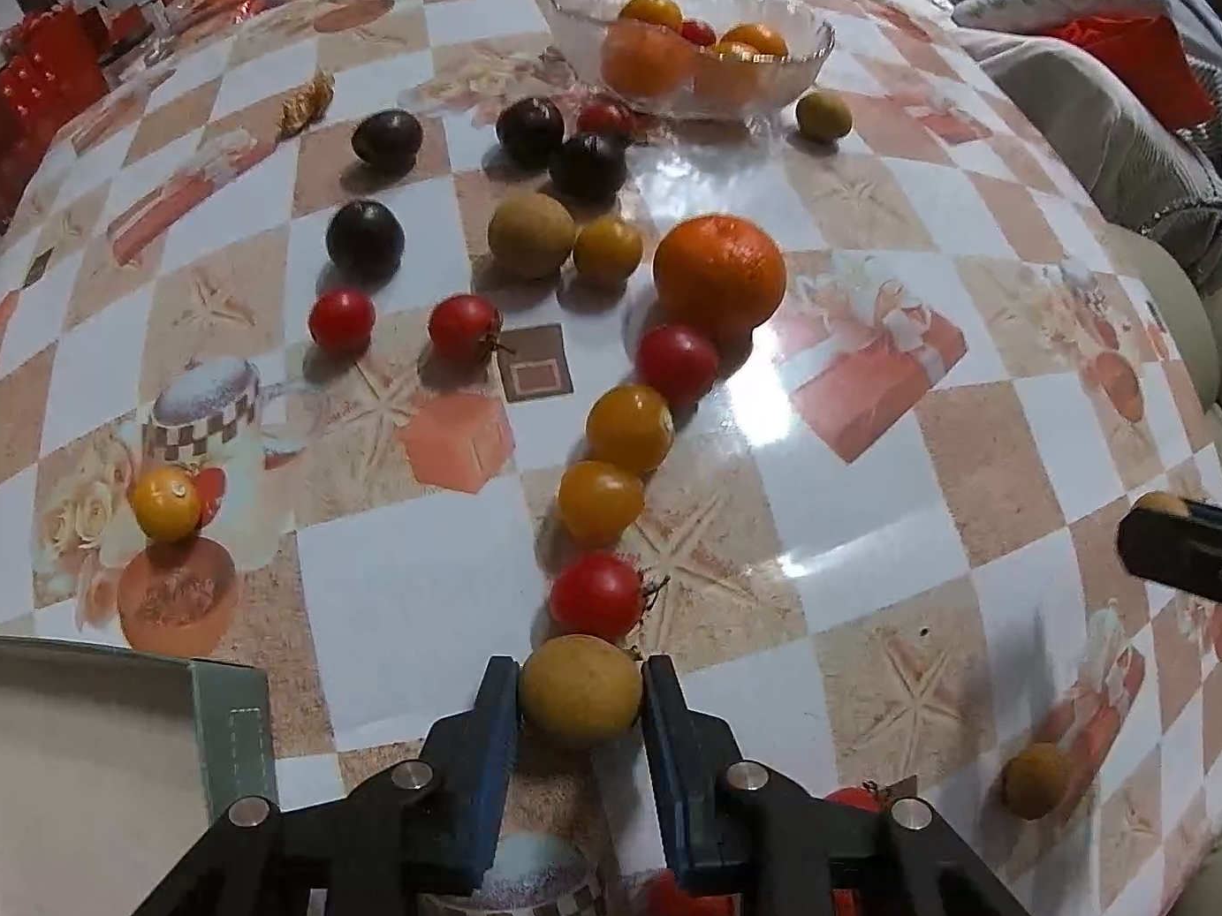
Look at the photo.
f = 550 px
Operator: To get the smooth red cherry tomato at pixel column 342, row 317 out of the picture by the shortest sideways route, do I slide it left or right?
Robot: left
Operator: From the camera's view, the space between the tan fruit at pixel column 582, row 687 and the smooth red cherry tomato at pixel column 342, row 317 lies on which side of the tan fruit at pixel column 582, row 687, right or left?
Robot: left
